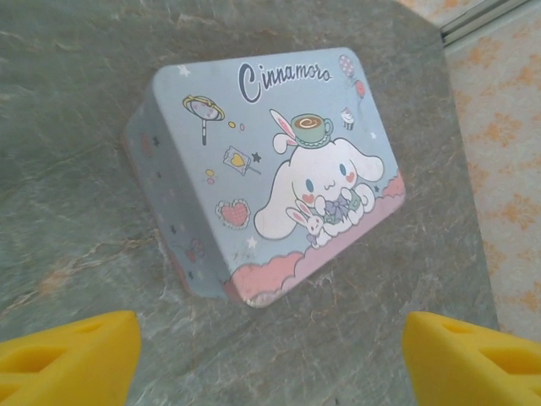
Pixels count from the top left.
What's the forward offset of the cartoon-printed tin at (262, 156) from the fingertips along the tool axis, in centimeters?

10.8

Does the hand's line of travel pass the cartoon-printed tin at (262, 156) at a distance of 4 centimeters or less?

Yes

